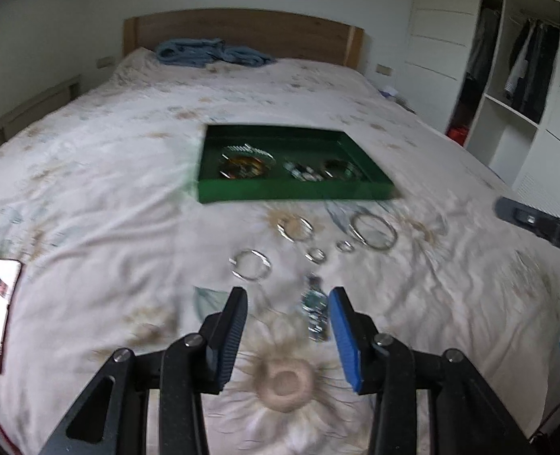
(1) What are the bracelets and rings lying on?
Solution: A bed with a floral sheet.
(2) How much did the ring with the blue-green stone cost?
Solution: I can't tell what the ring cost from the photo.
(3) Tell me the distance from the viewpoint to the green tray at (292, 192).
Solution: around 33.8 centimeters
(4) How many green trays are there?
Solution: There is one green tray.
